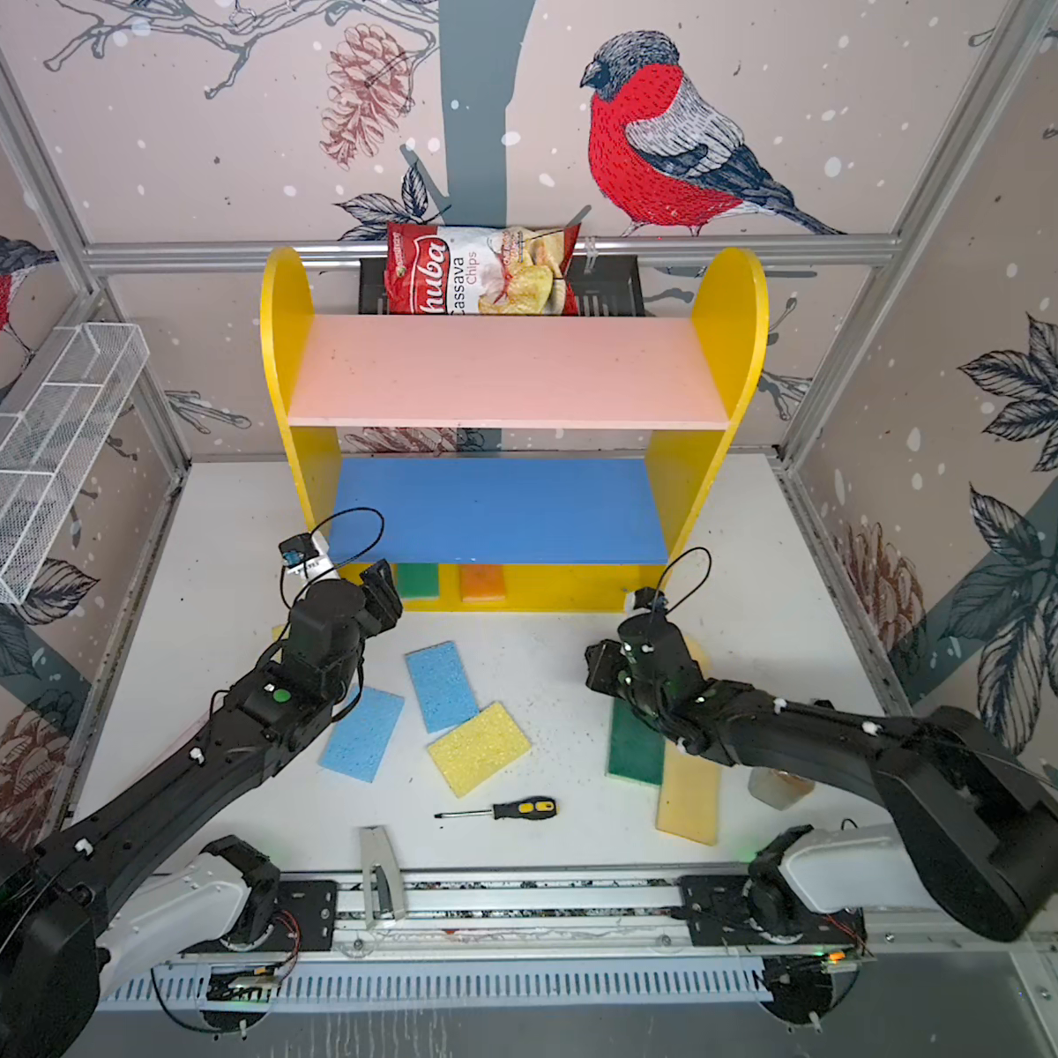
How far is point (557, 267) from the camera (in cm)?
87.4
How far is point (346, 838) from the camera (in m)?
0.803
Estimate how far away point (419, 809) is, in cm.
83.5
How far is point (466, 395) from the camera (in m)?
0.733
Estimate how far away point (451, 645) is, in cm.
96.8
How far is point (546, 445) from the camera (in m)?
1.267
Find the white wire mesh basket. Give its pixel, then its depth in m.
(0, 537), 0.721 m
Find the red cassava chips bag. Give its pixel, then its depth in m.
(433, 270), 0.883 m
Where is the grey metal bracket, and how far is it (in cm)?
(376, 848), 77.7 cm
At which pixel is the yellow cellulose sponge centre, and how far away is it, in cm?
(480, 745), 87.0 cm
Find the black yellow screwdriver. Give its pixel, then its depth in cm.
(530, 807), 81.0 cm
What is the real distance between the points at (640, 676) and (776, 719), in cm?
16.2
